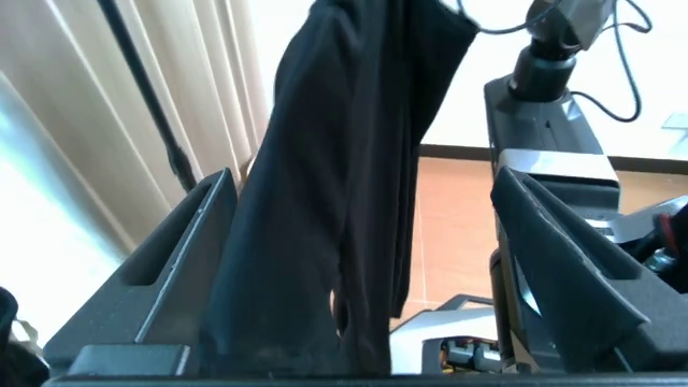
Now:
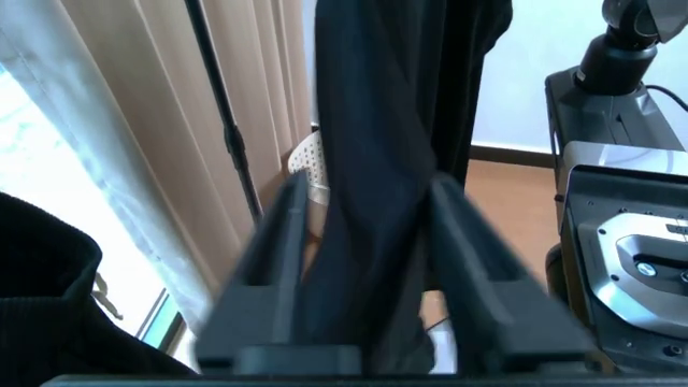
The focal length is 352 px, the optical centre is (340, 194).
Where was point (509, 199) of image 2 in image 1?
[468, 196]
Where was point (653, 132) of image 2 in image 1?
[577, 137]
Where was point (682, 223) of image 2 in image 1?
[601, 223]
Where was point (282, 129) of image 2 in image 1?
[239, 140]
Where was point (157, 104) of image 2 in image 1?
[95, 126]
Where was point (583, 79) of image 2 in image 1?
[515, 87]
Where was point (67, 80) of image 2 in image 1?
out of view
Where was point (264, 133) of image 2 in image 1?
[220, 146]
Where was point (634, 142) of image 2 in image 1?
[560, 147]
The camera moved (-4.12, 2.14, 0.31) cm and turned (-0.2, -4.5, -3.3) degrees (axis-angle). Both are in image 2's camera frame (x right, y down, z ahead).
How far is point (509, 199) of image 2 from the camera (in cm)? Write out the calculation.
Same point in image 1: (468, 196)
Lens distortion: small
Without the rotation = (468, 196) rotated by (0.2, 4.5, 3.3) degrees = (500, 203)
Shift in x = 500 - 509 = -9 px, too small to triangulate
Depth by eye ≈ 162.2 cm
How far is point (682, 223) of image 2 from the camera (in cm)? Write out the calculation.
Same point in image 1: (601, 223)
Lens distortion: small
Without the rotation = (601, 223) rotated by (0.2, 4.5, 3.3) degrees = (644, 240)
Shift in x = 644 - 682 = -38 px
Pixels from centre = 644 - 340 = 304 px
Depth = (focal length · move right - pixels from centre · move ahead) / shift = (352 · (-4.12) - 304 · 0.31) / (-38) = (-1450.24 - 94.24) / (-38) = -1544.48 / (-38) = 40.6 cm
